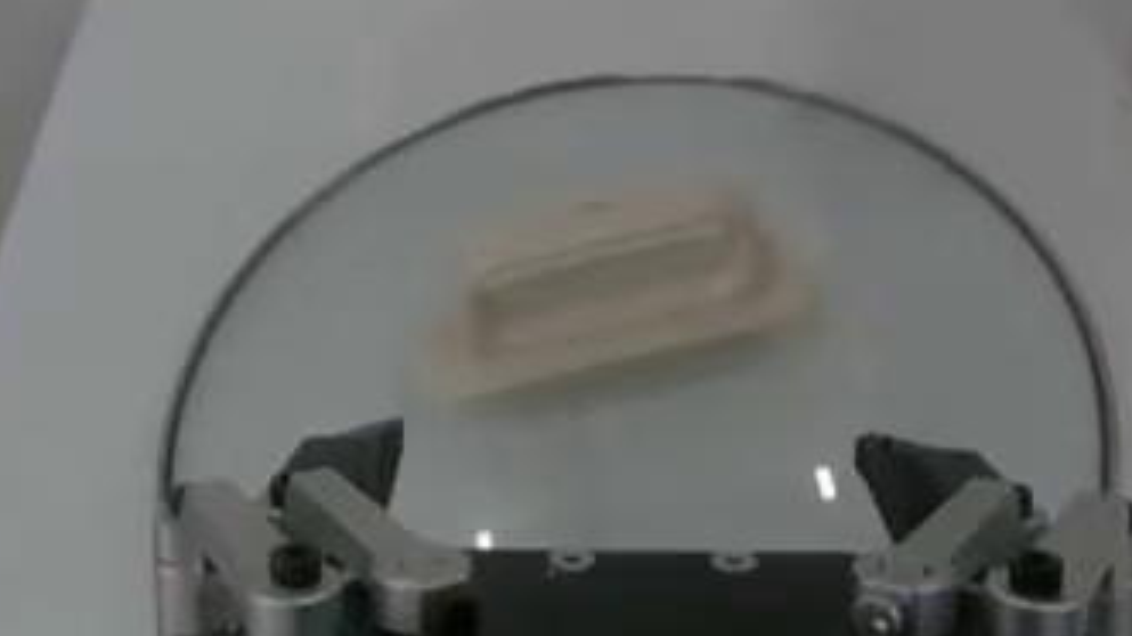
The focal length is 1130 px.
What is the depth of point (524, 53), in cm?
46.9
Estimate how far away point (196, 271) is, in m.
0.400
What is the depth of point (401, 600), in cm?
14.3
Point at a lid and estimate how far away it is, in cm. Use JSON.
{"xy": [723, 210], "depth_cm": 30.6}
